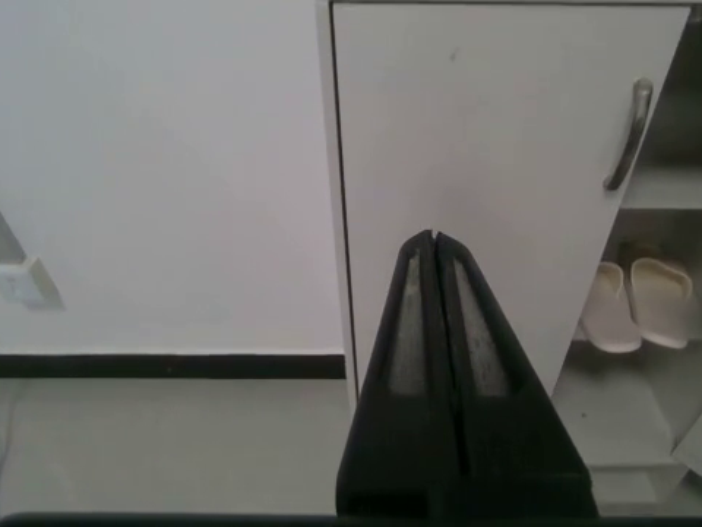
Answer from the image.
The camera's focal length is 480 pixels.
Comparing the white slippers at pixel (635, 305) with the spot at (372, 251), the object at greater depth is the white slippers at pixel (635, 305).
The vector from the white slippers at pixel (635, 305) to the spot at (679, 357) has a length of 0.169 m.
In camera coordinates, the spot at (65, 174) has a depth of 0.792 m.
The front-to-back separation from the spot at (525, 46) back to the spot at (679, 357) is 0.390 m.
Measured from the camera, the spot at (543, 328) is 0.538 m away.
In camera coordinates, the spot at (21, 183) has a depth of 0.810 m.
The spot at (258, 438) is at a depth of 0.972 m.
